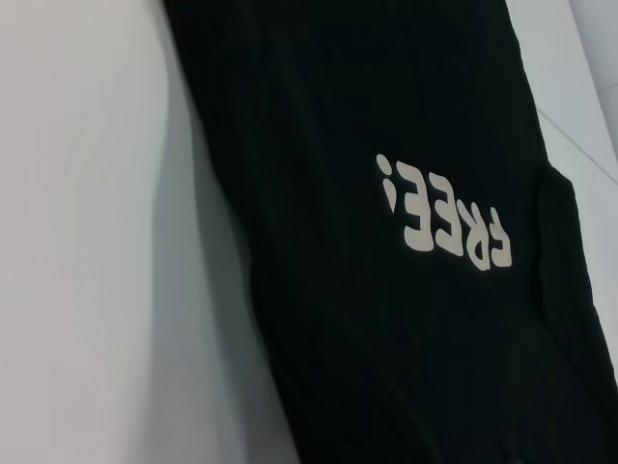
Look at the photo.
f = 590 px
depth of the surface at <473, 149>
0.450 m

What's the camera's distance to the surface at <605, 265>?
0.669 m

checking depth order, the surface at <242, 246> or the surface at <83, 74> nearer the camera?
the surface at <83, 74>

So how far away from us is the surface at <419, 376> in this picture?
0.291 m

